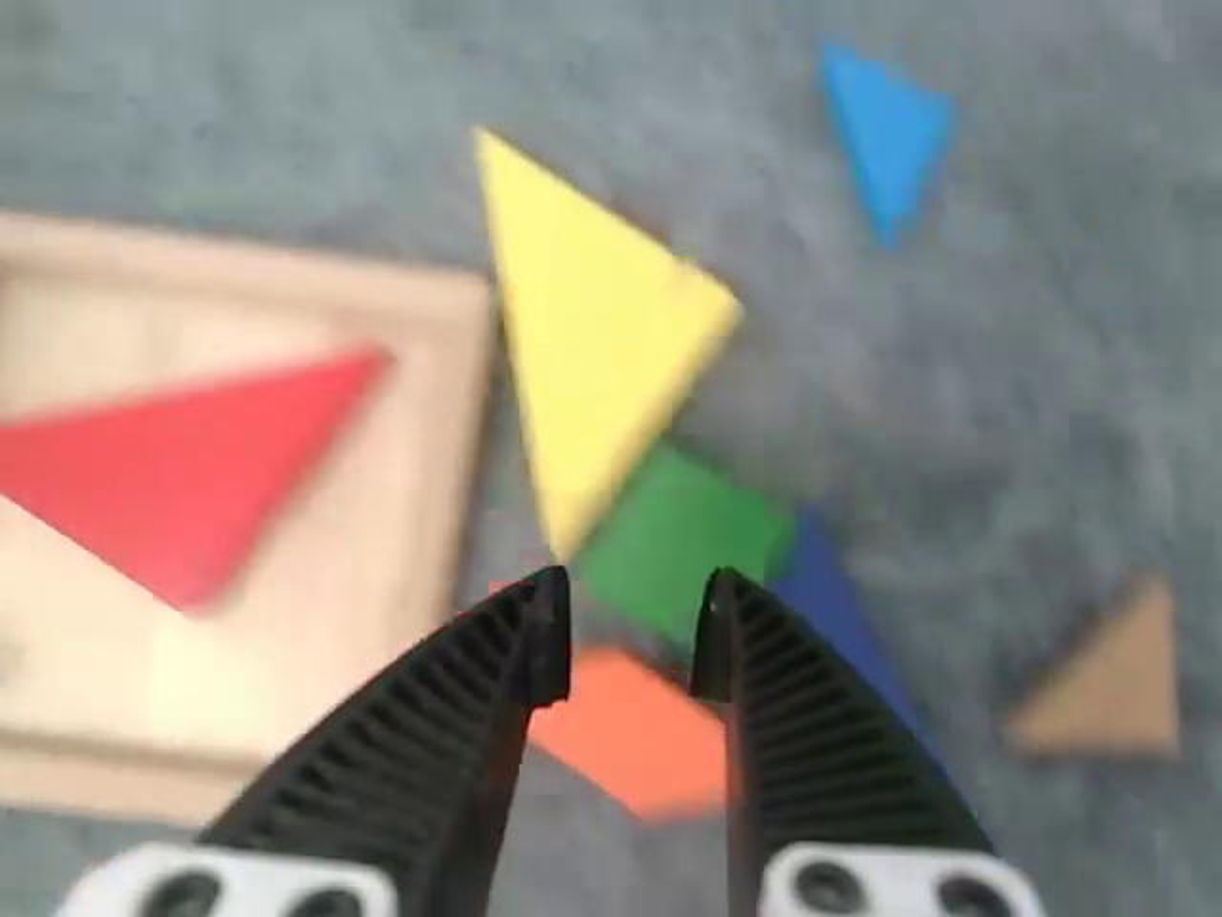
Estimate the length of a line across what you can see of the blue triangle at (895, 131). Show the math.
Actual span ~ 2.4 cm
Endpoints: (846, 149), (949, 112)
Apparent span = sqrt((949 - 846)**2 + (149 - 112)**2) = 109 px
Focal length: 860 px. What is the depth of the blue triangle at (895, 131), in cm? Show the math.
Depth = focal length * actual span / apparent span = 860 * 2.4 / 109 = 18.9 cm
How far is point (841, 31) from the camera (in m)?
0.203
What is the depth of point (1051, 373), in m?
0.194
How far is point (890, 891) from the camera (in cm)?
7.2
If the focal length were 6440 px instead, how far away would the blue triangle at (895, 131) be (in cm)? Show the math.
Depth = focal length * actual span / apparent span = 6440 * 2.4 / 109 = 141.8 cm
